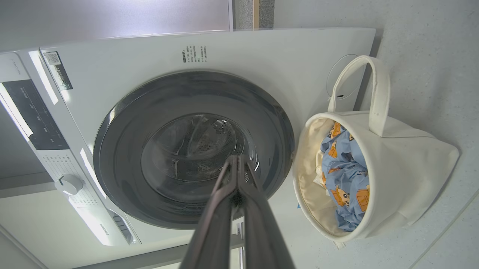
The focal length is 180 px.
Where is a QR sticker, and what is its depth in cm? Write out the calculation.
Location: (57, 71)
Endpoints: (49, 51), (67, 89)
Apparent size = √((67 - 49)² + (89 - 51)²) = 42 px
Actual size ≈ 7.3 cm
Depth = focal length · actual size / apparent size = 180 · 7.3 / 42 = 31.3 cm
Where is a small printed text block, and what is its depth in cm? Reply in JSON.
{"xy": [195, 53], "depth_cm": 36.0}
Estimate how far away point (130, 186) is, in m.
0.446
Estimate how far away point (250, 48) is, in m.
0.371
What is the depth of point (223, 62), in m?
0.375
